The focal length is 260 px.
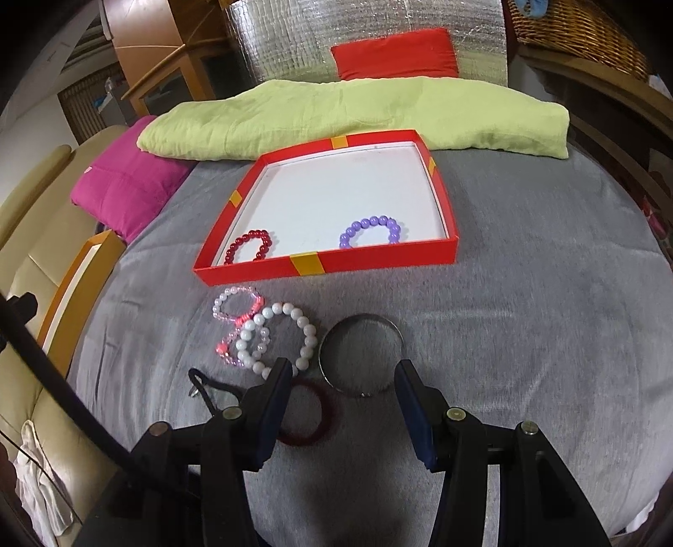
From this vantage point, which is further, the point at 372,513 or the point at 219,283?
the point at 219,283

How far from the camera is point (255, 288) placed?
24.5 centimetres

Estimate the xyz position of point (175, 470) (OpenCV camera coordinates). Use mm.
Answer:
(-49, 52, 52)

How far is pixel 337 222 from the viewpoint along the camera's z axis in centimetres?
26.8

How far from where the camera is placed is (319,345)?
19.3 centimetres

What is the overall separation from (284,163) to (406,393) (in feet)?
1.38

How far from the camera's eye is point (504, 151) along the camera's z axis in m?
0.32

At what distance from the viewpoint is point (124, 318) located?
0.28 meters

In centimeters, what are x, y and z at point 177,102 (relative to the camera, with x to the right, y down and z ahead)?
(-65.0, -77.4, 65.0)

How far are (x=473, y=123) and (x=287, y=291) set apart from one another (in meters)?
0.38

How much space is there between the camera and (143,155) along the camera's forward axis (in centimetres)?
41.8

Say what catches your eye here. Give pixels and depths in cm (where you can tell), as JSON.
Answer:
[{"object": "white bead bracelet", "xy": [278, 341]}, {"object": "dark red bead bracelet", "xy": [250, 250]}, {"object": "metal bangle", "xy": [362, 356]}, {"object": "rolled green blanket", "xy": [337, 118], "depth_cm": 35.7}, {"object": "pink bracelet", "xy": [236, 305]}, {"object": "purple bead bracelet", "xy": [372, 232]}]

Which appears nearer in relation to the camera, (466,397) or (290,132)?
(466,397)

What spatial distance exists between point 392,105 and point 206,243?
37.2 cm

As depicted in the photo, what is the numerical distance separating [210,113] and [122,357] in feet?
1.63

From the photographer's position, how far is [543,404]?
127 millimetres

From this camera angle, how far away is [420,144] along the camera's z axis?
31.1cm

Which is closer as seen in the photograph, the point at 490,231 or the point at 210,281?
the point at 490,231
